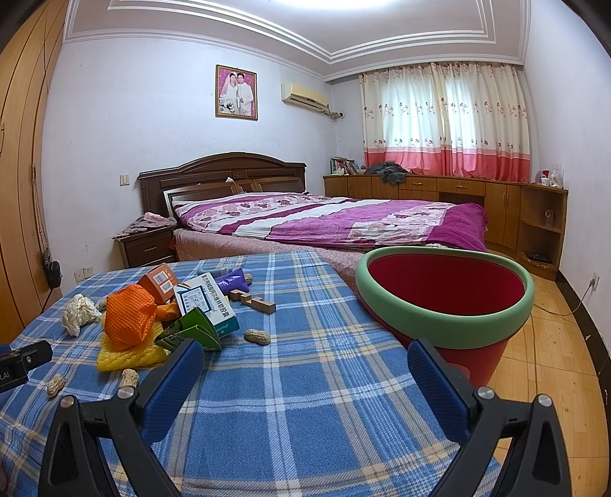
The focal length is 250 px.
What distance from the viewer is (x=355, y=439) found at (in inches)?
4.46

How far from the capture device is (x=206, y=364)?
0.619 feet

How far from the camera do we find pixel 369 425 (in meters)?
0.123

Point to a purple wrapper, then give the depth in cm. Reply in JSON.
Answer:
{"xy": [233, 280], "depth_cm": 33.2}

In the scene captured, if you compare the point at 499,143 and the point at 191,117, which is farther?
the point at 499,143

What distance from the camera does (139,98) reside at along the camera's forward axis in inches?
60.61

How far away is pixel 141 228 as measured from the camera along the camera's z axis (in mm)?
1551

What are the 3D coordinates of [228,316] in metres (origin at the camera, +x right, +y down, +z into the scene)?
(-0.072, 0.062, 0.217)

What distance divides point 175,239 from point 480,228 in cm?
204.1

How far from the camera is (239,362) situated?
192 millimetres

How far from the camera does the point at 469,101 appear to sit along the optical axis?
2.260 meters

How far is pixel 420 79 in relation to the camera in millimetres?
2584

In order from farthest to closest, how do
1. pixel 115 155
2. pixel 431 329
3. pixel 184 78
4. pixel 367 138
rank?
1. pixel 367 138
2. pixel 184 78
3. pixel 115 155
4. pixel 431 329

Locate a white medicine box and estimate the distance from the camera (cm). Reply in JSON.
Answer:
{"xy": [209, 306], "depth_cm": 22.8}

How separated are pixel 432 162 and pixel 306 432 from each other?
3.466 meters

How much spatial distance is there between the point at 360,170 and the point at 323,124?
92.6 centimetres

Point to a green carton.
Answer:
[190, 332]

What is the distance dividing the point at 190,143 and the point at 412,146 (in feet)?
9.077

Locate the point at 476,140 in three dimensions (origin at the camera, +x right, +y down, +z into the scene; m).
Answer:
(2.138, -1.415, 2.376)

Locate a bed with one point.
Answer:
(324, 219)

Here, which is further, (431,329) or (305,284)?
(305,284)
